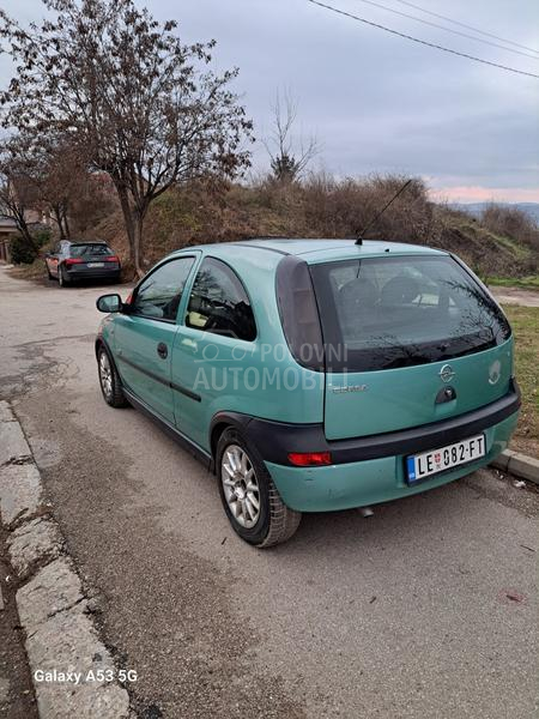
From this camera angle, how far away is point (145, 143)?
1712 cm

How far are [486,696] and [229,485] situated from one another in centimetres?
156

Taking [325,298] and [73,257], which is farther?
[73,257]

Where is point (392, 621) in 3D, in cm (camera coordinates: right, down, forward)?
(55, 117, 225)

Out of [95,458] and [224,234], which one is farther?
[224,234]

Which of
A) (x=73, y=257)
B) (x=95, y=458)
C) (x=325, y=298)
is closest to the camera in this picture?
(x=325, y=298)

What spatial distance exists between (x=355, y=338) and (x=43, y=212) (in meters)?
32.2

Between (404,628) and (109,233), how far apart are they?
2587cm

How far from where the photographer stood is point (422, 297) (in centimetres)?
284

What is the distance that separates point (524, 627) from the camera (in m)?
2.21

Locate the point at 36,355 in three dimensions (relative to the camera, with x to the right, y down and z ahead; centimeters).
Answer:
(-355, -6, 768)

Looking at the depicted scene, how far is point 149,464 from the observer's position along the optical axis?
390cm

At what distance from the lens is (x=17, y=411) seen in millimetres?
5199

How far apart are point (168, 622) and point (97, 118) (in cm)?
1863

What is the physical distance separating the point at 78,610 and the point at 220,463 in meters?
1.02

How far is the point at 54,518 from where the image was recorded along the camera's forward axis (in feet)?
10.4

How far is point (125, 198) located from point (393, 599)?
19630 millimetres

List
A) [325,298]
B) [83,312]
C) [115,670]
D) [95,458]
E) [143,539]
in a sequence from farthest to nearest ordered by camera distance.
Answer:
[83,312] → [95,458] → [143,539] → [325,298] → [115,670]

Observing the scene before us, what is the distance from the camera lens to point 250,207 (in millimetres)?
24625

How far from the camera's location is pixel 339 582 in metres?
2.51

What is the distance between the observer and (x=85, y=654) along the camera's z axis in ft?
6.92

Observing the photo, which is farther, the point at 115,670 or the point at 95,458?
the point at 95,458

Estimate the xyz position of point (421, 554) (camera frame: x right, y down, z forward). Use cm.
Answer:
(82, 105, 272)
